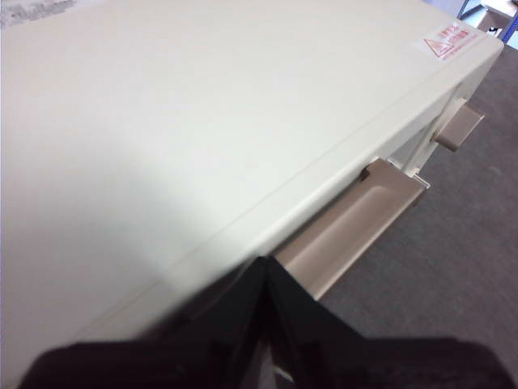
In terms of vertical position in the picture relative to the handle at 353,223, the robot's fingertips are further down.
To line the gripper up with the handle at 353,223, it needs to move 3.7 cm to the right.
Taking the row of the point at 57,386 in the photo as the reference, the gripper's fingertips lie above it.
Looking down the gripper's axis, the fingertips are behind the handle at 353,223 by 3.9 cm.
